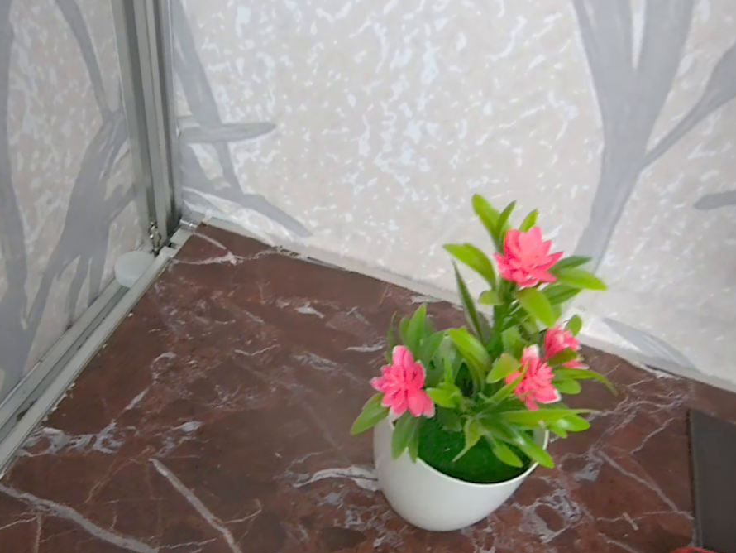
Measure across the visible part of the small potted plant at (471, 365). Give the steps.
Physical span ≈ 9.8 cm
Opposite edges: (401, 320), (574, 432)
Span in pixels = √((574 − 401)² + (432 − 320)²) = 206 px
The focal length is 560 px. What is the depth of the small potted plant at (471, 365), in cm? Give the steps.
Distance from the camera = focal length × physical span ÷ span in pixels = 560 × 9.8 ÷ 206 = 26.6 cm
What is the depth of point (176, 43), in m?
0.453
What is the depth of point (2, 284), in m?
0.390
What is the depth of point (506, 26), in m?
0.389
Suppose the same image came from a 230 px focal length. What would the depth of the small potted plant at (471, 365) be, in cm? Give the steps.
Distance from the camera = focal length × physical span ÷ span in pixels = 230 × 9.8 ÷ 206 = 10.9 cm
